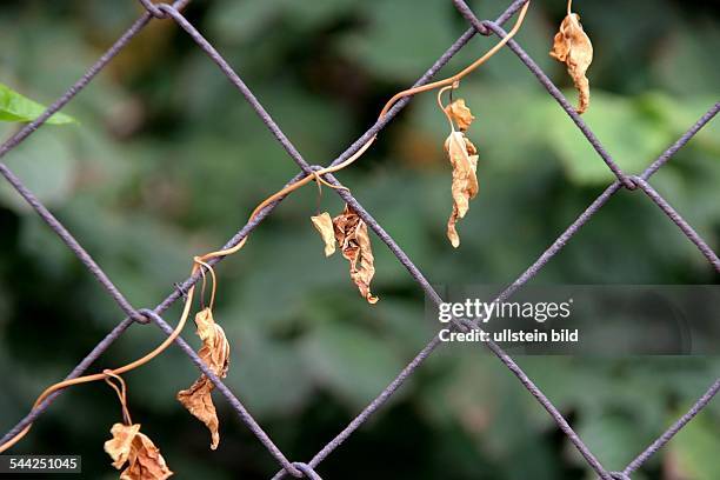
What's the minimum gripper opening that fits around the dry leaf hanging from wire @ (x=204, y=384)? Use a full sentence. The dry leaf hanging from wire @ (x=204, y=384) measures 1.3cm across.
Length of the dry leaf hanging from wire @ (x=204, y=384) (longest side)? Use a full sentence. Measured along its longest side, the dry leaf hanging from wire @ (x=204, y=384) is about 3.6cm.
